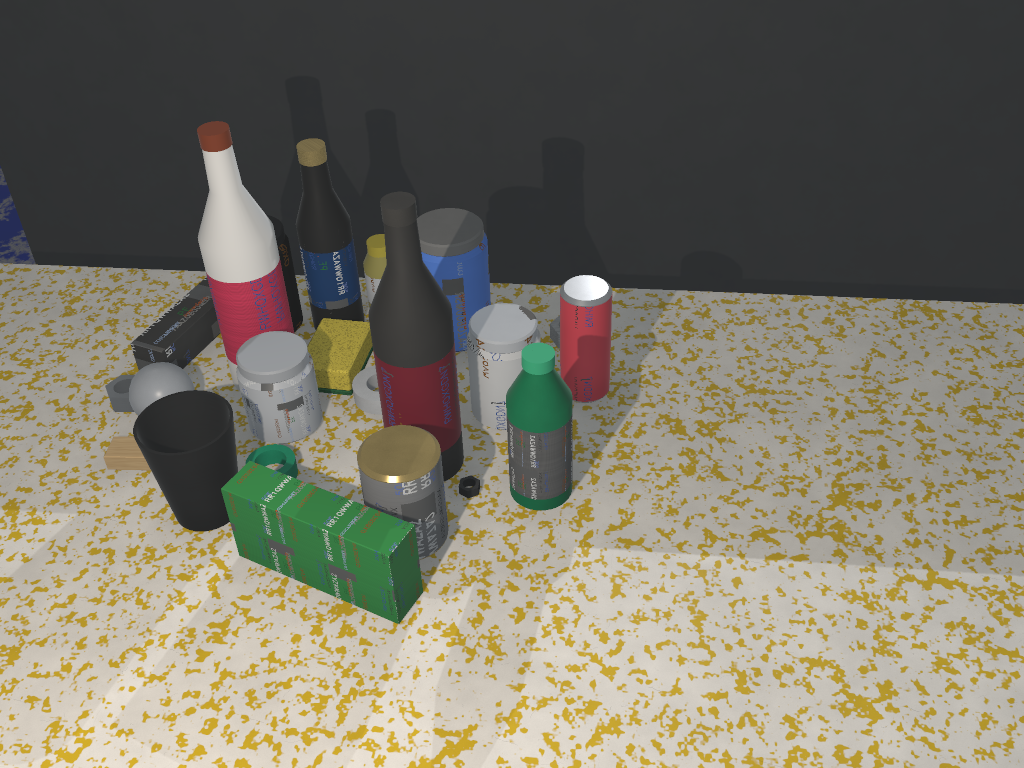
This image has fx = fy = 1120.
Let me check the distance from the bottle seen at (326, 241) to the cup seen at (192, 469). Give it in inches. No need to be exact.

About 13in

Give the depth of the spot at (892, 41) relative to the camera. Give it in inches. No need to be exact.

About 56in

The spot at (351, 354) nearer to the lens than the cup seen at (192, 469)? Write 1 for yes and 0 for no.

0

